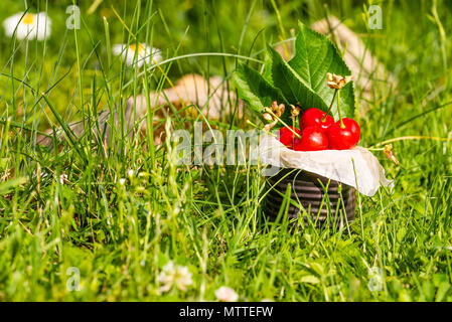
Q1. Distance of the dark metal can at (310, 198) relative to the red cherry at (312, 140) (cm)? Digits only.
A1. 4.3

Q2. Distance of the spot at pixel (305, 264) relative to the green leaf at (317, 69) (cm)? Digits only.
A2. 15.4

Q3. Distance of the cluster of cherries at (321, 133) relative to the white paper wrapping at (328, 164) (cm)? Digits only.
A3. 2.7

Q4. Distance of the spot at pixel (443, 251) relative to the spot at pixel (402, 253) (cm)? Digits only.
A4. 2.7

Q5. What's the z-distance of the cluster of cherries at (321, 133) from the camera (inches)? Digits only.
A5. 20.4

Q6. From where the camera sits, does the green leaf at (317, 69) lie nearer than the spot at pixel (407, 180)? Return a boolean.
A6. true

